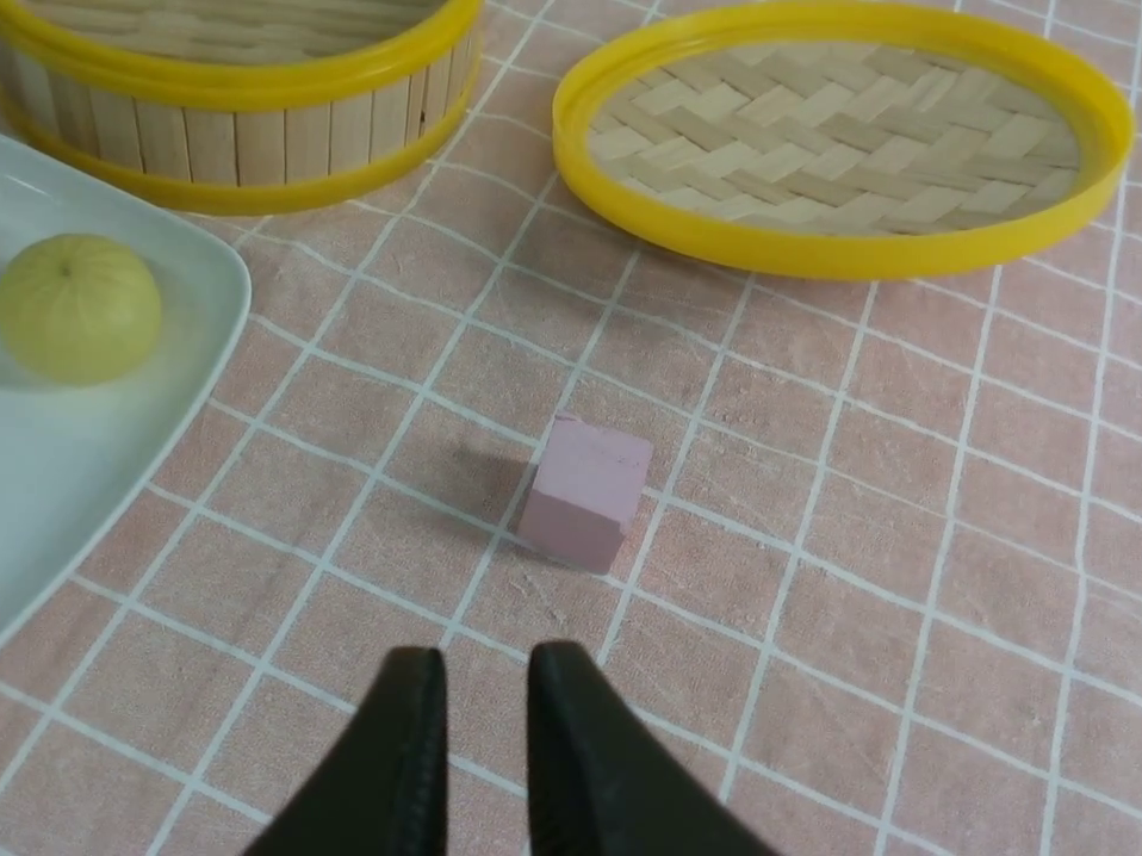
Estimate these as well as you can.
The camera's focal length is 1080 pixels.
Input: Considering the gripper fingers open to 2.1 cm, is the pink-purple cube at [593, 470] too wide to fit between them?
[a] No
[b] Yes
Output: b
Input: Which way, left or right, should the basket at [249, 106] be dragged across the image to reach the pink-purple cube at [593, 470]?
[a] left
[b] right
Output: b
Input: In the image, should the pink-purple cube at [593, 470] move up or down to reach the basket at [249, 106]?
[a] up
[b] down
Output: a
